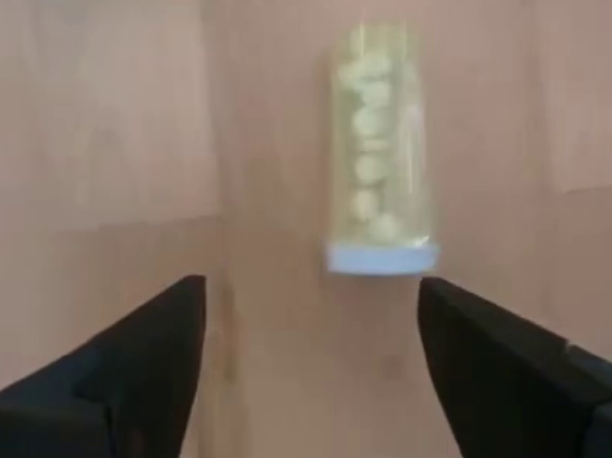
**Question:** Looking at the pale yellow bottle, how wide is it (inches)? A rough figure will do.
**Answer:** 1

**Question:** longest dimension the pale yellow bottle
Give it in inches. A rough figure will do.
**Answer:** 3

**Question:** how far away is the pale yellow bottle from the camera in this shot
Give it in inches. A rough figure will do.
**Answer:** 6

